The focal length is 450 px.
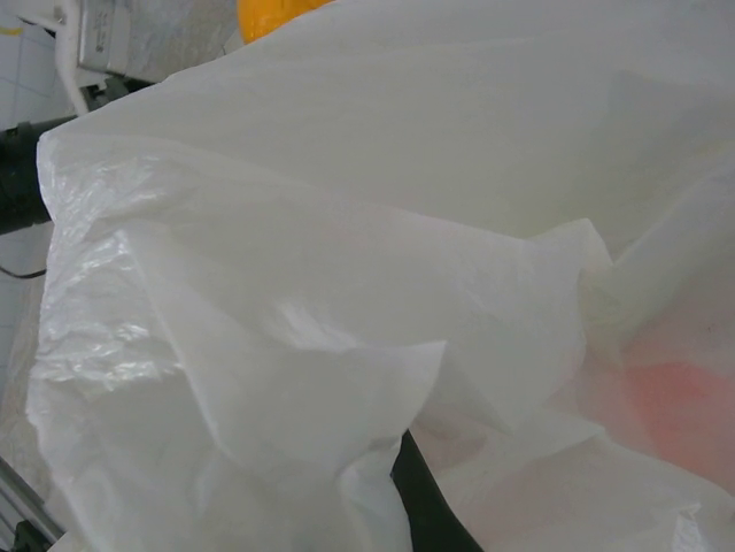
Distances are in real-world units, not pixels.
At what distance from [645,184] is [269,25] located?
0.784 feet

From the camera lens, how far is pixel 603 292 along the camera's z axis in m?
0.191

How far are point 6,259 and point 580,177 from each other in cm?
81.3

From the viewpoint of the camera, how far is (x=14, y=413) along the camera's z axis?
24.79 inches

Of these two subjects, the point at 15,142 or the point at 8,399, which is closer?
the point at 15,142

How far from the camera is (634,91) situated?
0.206 metres

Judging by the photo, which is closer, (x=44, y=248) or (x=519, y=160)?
(x=519, y=160)

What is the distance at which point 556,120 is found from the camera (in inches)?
8.64

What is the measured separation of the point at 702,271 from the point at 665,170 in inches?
1.90

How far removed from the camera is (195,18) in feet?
1.471

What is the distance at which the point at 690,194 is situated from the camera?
0.185 meters

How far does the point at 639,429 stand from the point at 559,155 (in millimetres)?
129

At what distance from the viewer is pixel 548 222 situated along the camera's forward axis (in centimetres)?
22.6

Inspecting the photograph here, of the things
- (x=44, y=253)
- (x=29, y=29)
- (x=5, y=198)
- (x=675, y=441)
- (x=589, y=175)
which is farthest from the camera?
(x=29, y=29)

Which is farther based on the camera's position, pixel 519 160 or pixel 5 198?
pixel 5 198

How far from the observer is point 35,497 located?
1.851ft

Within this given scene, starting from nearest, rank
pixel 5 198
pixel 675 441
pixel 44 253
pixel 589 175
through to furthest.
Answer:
1. pixel 675 441
2. pixel 589 175
3. pixel 5 198
4. pixel 44 253

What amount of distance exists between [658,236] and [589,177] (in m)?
0.045

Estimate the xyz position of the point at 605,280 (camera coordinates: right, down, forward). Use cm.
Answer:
(9.9, 0.1, 19.0)

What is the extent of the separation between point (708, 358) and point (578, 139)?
11.2 centimetres

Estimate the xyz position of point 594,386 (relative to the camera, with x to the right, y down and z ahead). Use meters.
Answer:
(0.098, 0.048, 0.196)

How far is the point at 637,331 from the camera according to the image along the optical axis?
194 millimetres

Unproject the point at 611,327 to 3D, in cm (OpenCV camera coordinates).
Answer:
(10.5, 2.2, 19.5)
